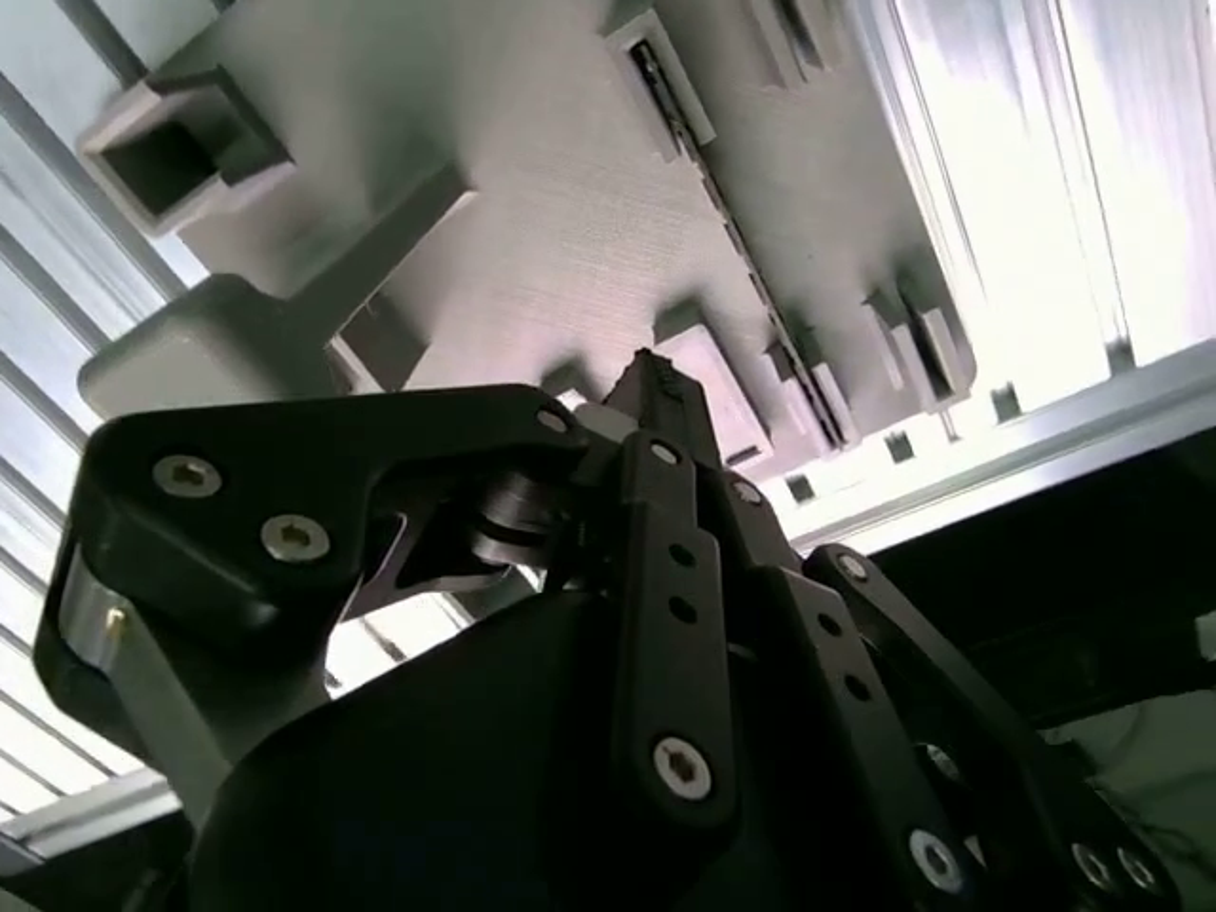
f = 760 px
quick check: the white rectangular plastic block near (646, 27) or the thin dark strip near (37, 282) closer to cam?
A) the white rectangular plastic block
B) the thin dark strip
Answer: A
